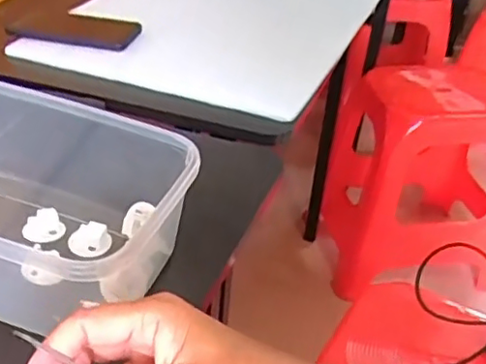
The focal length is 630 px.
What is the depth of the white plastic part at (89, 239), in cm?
49.0
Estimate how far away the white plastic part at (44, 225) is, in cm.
49.2
